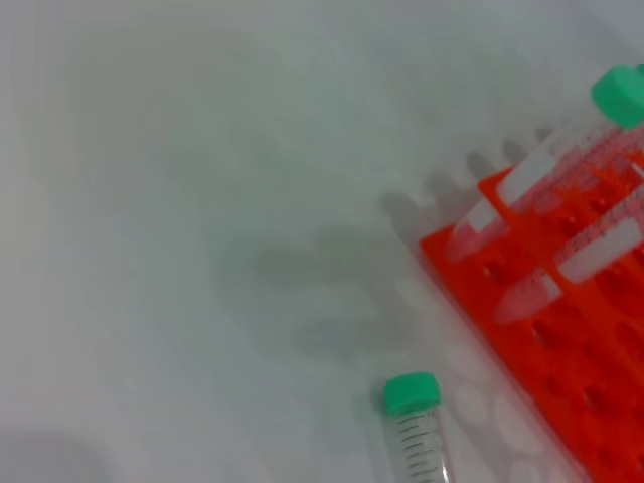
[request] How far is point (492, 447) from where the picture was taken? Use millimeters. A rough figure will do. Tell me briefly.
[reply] Estimated at 244 millimetres.
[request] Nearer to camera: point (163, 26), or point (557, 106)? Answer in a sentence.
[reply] It's point (163, 26).
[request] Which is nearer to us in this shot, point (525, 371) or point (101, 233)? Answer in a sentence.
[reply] Point (101, 233) is closest.
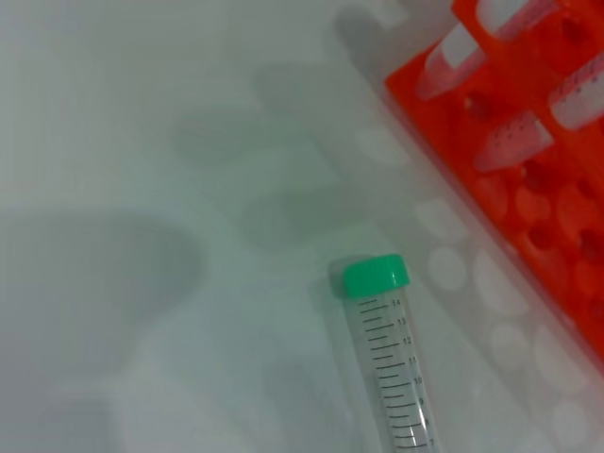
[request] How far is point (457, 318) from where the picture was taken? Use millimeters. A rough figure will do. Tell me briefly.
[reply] Estimated at 205 millimetres.
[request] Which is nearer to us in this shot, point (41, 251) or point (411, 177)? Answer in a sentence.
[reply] Point (41, 251) is closest.
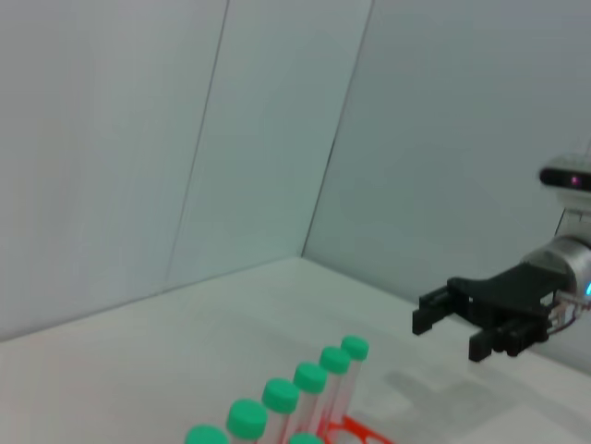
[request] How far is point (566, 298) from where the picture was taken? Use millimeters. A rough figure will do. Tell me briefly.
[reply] Estimated at 513 millimetres.
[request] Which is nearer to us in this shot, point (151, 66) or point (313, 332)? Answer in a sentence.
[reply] Point (151, 66) is closest.
